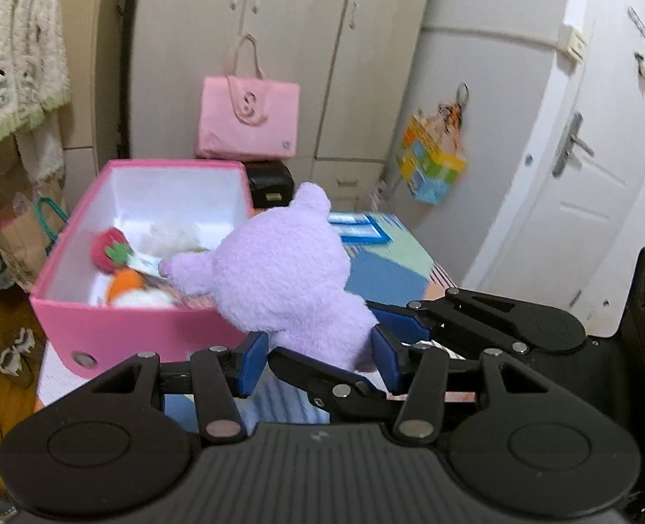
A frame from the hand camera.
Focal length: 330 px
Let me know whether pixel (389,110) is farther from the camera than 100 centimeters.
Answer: yes
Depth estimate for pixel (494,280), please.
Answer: 106.6 centimeters or so.
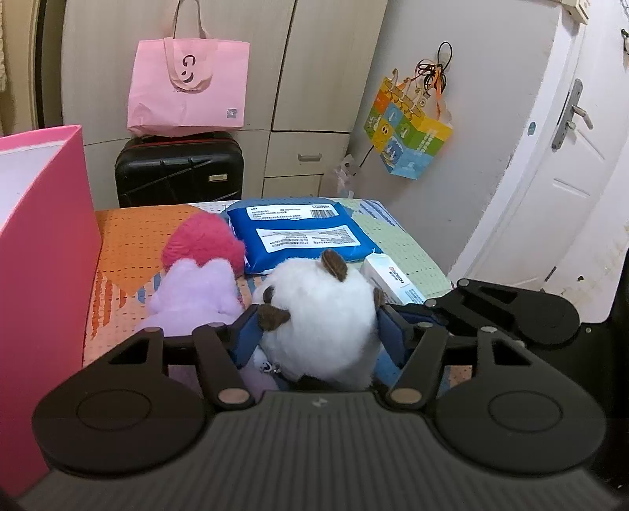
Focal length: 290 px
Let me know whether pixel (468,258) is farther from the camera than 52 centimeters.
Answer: yes
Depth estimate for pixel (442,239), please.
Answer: 79.9 centimeters or so.
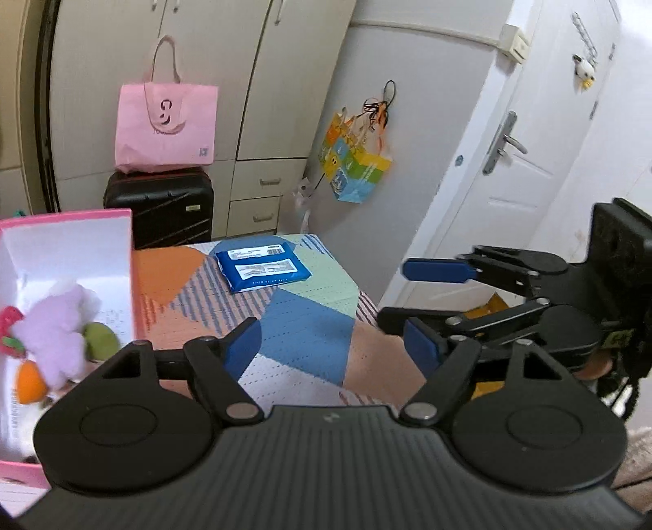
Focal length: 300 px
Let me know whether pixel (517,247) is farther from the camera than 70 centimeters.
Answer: yes
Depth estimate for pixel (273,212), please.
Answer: 141.1 centimeters or so.
